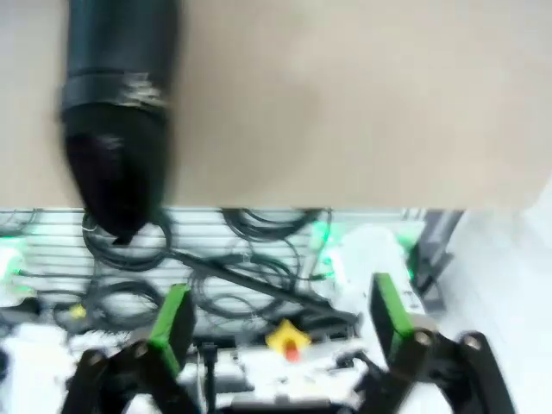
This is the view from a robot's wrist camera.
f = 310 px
The distance from the camera to the surface at (216, 133) comes out to 279 millimeters.
The real-world distance between the surface at (409, 233) and the surface at (178, 191) is approximately 404 millimeters.
From the viewpoint of this photo, the surface at (297, 178) is 308 millimeters away.
The surface at (237, 159) has a depth from the camera of 296 millimeters.
The range from the camera to the surface at (363, 207) is 329 millimeters.
Between the surface at (338, 91) and the surface at (409, 233), the nearer to the camera turns out to be the surface at (338, 91).
